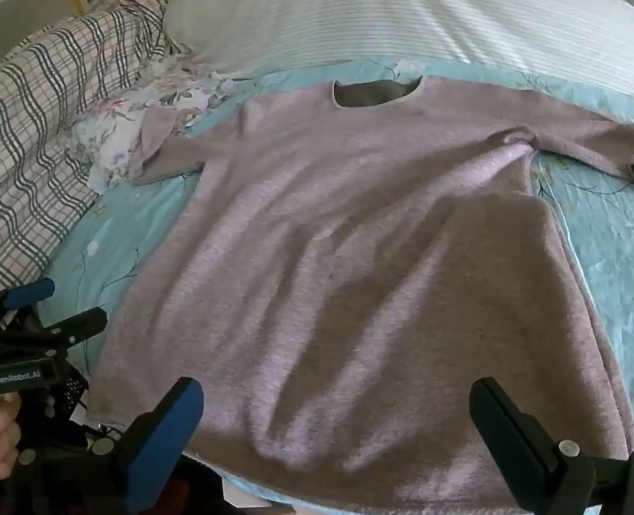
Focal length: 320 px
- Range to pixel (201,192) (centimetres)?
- 33.3 cm
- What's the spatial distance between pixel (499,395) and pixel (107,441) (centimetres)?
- 11.5 cm
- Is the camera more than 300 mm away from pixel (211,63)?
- Yes
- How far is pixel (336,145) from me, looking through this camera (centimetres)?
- 32.7 cm
